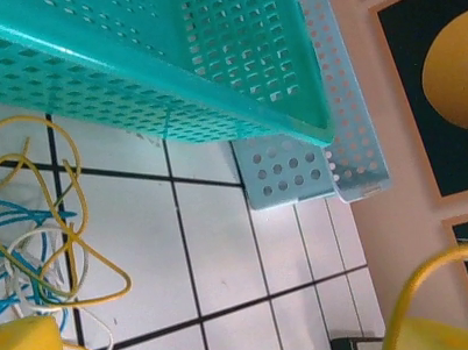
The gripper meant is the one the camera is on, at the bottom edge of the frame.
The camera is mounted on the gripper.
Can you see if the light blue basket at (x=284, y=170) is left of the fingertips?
no
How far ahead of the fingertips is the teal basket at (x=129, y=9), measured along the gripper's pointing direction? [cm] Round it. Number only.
31
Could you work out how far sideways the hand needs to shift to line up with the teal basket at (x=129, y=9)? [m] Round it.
left by 0.07
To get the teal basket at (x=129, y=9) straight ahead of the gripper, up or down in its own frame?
up
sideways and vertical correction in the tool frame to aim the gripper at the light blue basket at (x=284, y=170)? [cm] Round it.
right by 5 and down by 10
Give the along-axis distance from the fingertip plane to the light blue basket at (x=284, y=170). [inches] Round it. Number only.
11
